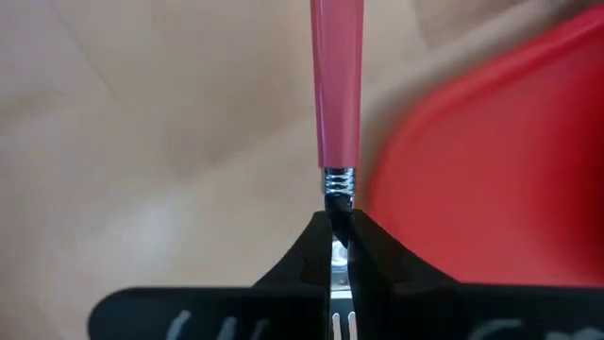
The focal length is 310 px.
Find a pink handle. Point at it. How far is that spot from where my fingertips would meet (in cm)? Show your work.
Where the fingertips would meet: pixel (333, 222), depth ~ 10.9 cm
Pink handle: pixel (343, 42), depth ~ 9.0 cm
Forward = object depth - fingertip depth = 9.0 - 10.9 = -1.9 cm
Right of the fingertips ~ 0.1 cm
Down from the fingertips ~ -5.6 cm
Total distance = sqrt(forward**2 + right**2 + down**2) = sqrt((-1.9)**2 + 0.1**2 + (-5.6)**2) = 5.9 cm
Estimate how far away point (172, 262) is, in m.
0.169
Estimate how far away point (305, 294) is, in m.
0.034
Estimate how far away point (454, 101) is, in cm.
18.2
